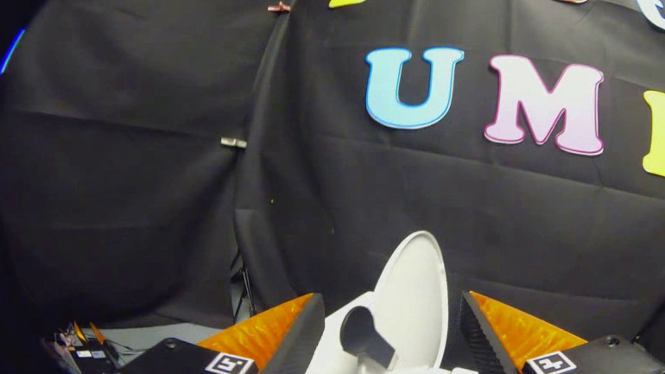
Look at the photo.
**how far away is the spot at x=215, y=204 from the camera in this shot
[cm] Tell me briefly.**
That's 108.6 cm.

**Which would the camera see as farther away: the spot at x=450, y=187 or the spot at x=269, y=213? Tell me briefly.**
The spot at x=269, y=213 sits farther back.

**Quick check: how far is the spot at x=526, y=143 from the spot at x=579, y=34 in cm? Tell me briefly.**
Estimated: 48.6 cm.

**Where along the depth axis is the spot at x=579, y=34, counting from the camera in cm? Tell me briefly.**
48.3 cm from the camera.

**Say the depth of the spot at x=212, y=23. [cm] Tell me briefly.**
It's 91.4 cm away.

**Compute the depth of the spot at x=526, y=143 in camera coordinates. [cm] Tell me briefly.**
Around 60.4 cm.

**is the spot at x=309, y=14 further away than 40 cm from cam**
yes

